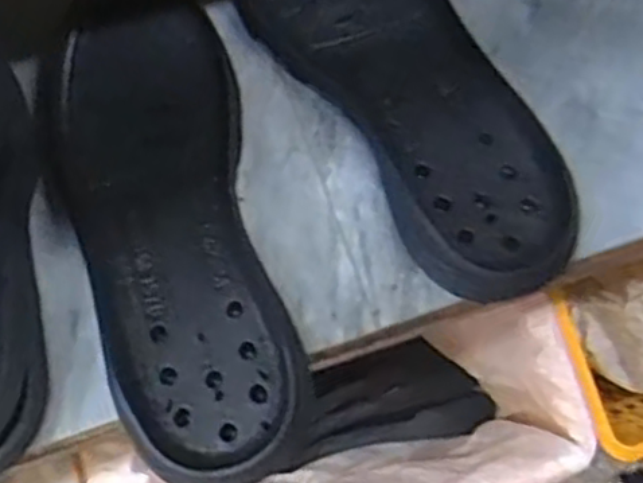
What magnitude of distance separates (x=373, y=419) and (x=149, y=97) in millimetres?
708

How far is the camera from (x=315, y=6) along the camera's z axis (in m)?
0.526

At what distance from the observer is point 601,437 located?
89.6 cm

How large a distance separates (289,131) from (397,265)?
10.3 centimetres

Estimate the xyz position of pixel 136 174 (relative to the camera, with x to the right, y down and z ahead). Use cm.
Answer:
(-10.4, -3.8, 49.4)

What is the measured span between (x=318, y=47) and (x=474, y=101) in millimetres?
98

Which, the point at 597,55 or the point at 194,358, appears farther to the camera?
the point at 597,55

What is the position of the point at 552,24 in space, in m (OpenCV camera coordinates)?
(0.141, -0.132, 0.531)

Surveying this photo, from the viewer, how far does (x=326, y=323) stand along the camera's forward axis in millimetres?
474

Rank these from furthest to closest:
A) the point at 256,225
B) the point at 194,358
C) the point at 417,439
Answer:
1. the point at 417,439
2. the point at 256,225
3. the point at 194,358

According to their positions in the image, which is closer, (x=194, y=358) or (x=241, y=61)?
(x=194, y=358)

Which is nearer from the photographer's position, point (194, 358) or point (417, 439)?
point (194, 358)

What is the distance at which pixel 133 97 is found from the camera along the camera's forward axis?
1.685 ft

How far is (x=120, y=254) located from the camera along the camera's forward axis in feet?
1.535

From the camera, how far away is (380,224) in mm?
489

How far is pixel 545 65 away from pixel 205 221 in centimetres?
22.3

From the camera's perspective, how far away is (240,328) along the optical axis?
450 mm

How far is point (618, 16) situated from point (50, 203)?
0.355 meters

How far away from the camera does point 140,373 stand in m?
0.442

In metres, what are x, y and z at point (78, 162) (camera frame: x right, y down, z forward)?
(-0.138, -0.045, 0.497)

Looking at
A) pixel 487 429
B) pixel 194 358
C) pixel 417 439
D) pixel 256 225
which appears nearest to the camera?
pixel 194 358

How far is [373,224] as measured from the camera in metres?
0.489
